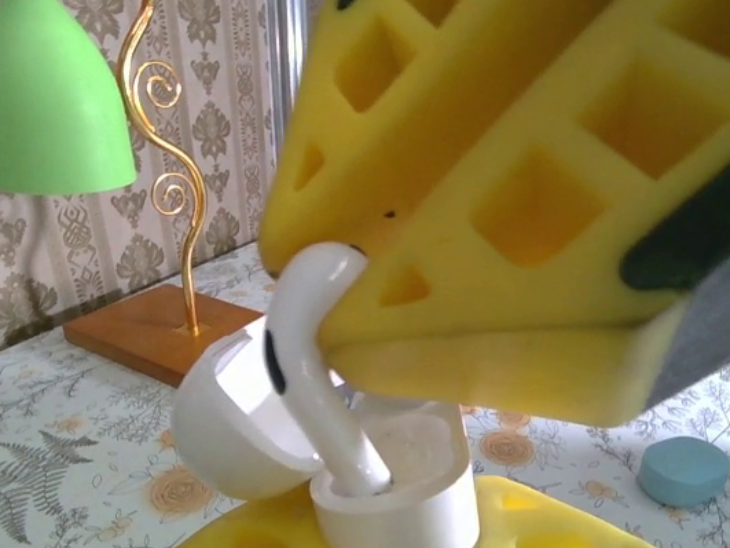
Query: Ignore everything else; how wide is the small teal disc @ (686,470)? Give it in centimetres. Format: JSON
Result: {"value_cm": 5.2}
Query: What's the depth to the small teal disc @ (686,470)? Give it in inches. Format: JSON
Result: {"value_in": 13.3}
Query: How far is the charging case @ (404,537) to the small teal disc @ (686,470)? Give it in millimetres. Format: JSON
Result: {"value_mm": 339}
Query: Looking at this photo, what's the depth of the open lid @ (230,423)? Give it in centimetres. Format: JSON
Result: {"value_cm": 5.9}
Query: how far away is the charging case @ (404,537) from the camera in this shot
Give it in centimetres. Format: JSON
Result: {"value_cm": 6.0}
